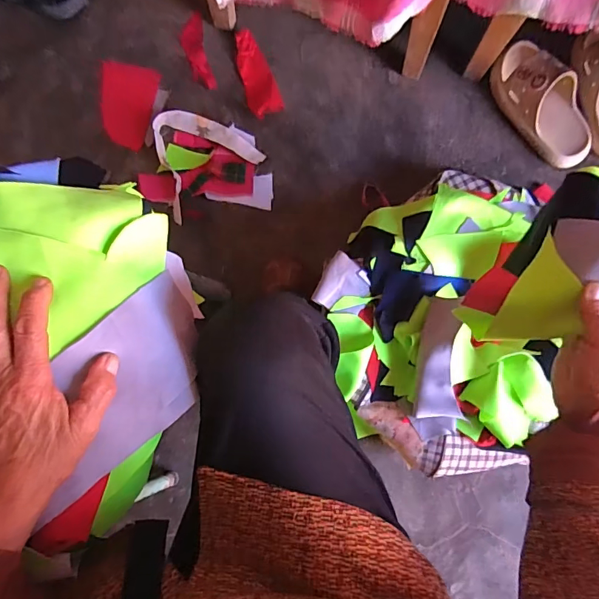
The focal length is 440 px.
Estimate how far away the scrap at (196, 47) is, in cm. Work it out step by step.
Opposite edges: (193, 14), (210, 89)
Actual size ~ 13.9 cm
Size in pixels = sqrt((210 - 193)**2 + (89 - 14)**2) = 77 px
Depth = focal length * actual size / size in pixels = 440 * 13.9 / 77 = 79.4 cm
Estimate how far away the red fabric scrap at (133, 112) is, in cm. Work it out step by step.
Opposite edges: (130, 64), (130, 150)
Actual size ~ 15.6 cm
Size in pixels = 150 - 64 = 86 px
Depth = focal length * actual size / size in pixels = 440 * 15.6 / 86 = 79.8 cm
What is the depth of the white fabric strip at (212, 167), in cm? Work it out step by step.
Opposite edges: (151, 199), (273, 199)
Actual size ~ 21.6 cm
Size in pixels = 273 - 151 = 122 px
Depth = focal length * actual size / size in pixels = 440 * 21.6 / 122 = 77.9 cm
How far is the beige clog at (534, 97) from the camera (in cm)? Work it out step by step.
Opposite edges: (502, 52), (589, 153)
Actual size ~ 22.4 cm
Size in pixels = sqrt((589 - 502)**2 + (153 - 52)**2) = 133 px
Depth = focal length * actual size / size in pixels = 440 * 22.4 / 133 = 74.1 cm
